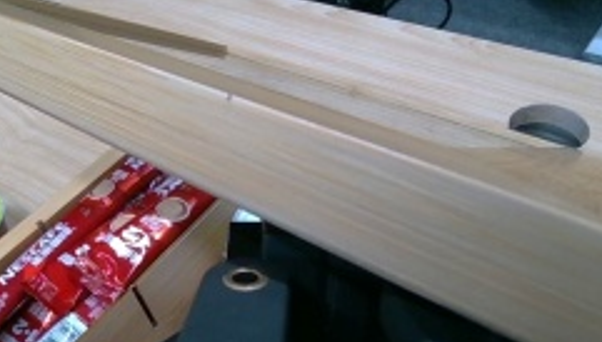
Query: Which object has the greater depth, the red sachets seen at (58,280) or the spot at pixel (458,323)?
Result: The red sachets seen at (58,280), it's more distant.
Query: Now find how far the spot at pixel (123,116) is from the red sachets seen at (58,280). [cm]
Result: That's roughly 17.7 cm.
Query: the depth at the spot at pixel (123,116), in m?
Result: Depth: 0.080 m.
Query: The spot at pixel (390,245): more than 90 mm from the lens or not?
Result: no
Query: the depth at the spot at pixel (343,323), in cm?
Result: Estimated at 8.0 cm.
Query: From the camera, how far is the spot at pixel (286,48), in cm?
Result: Roughly 48.1 cm.
